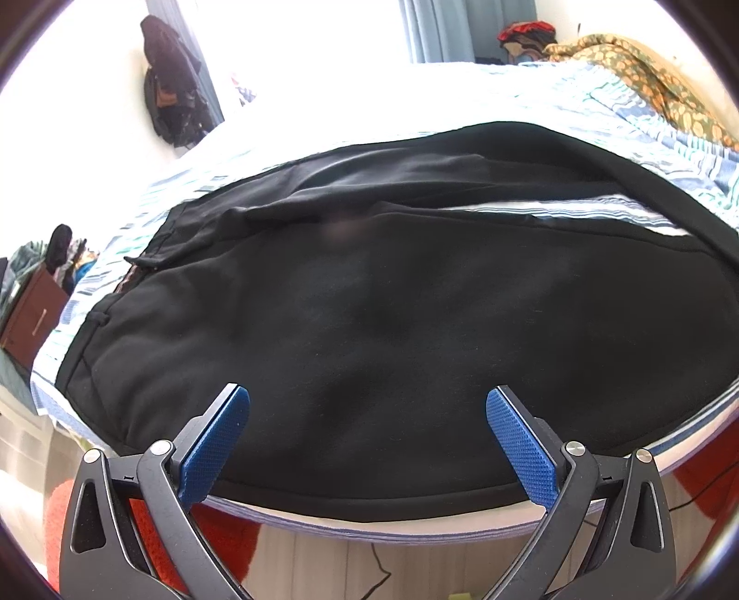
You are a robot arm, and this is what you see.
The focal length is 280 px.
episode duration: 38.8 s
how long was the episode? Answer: The episode lasted 38.8 s.
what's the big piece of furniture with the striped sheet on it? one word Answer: Bed
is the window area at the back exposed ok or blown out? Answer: It's blown out to white.
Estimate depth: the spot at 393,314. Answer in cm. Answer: about 14.9 cm
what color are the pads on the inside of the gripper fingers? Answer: The gripper finger pads are blue.
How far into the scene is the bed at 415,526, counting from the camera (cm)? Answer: about 9.0 cm
